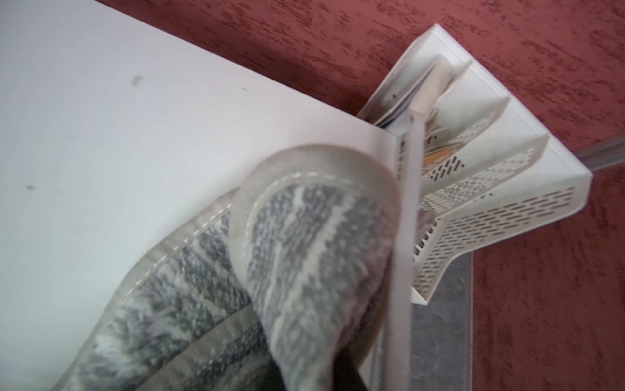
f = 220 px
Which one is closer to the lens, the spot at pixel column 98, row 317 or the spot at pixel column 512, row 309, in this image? The spot at pixel column 98, row 317
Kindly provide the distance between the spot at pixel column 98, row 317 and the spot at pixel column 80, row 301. 0.9 centimeters
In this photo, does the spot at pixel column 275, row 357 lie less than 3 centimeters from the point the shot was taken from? No
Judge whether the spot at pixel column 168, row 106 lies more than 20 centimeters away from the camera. No
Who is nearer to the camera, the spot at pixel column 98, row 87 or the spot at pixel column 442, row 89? The spot at pixel column 98, row 87
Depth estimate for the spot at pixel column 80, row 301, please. 8.7 centimeters
